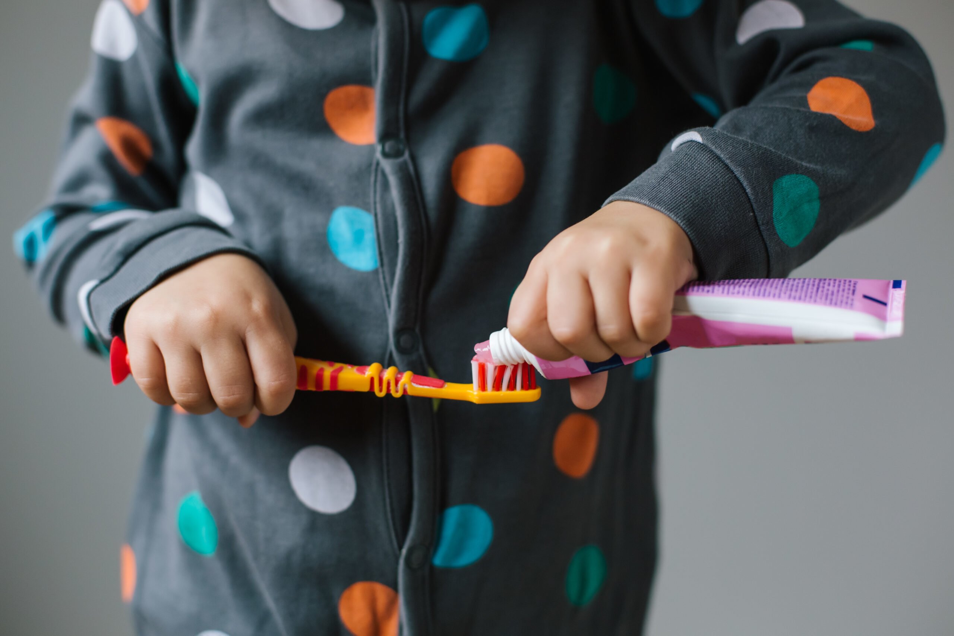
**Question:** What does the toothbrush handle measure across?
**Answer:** 12 mm

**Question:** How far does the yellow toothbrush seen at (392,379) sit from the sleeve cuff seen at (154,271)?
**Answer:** 102 mm

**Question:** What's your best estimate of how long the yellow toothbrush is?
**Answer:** 157 mm

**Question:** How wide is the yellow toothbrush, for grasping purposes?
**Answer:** 10 mm

